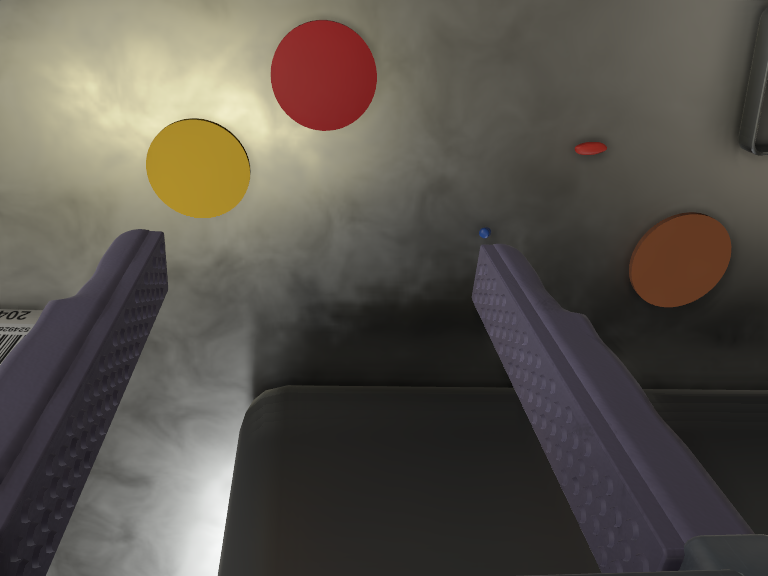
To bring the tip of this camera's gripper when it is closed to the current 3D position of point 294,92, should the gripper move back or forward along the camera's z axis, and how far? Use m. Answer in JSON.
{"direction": "forward", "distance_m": 0.287}

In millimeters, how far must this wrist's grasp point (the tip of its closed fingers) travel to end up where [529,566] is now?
313

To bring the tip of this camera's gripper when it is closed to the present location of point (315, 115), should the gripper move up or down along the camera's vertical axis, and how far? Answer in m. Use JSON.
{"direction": "up", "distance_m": 0.121}

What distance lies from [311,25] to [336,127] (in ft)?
0.236

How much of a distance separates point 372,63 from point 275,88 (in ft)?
0.235

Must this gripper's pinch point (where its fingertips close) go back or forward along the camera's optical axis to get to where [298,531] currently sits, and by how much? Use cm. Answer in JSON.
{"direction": "forward", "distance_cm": 24.1}

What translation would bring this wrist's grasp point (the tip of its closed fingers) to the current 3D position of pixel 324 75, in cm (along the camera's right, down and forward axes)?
(-2.7, -14.6, 28.4)

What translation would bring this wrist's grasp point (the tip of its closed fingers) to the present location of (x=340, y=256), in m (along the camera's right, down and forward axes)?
(-0.021, -0.020, 0.358)

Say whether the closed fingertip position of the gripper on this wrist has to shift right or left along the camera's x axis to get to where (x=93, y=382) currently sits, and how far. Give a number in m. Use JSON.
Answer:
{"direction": "left", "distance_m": 0.034}

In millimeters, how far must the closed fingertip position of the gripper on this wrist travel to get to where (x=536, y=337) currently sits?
63

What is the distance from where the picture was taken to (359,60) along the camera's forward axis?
44.9cm

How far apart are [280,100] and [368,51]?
0.072 meters

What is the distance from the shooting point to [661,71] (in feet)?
1.583

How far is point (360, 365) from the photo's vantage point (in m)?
0.578

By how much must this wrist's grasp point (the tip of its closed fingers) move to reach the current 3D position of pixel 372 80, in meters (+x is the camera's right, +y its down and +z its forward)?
(0.007, -0.144, 0.290)

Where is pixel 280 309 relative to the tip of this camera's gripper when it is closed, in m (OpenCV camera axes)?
(-0.073, 0.024, 0.375)

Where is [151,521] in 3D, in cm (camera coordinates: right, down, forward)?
(-23.5, 23.6, 63.9)

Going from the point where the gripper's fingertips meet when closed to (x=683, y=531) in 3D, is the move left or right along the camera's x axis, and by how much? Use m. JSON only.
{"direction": "right", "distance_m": 0.055}

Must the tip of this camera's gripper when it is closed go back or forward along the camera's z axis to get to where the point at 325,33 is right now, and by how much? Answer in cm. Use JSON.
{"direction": "forward", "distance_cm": 27.1}

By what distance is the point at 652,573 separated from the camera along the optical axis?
6.5 cm
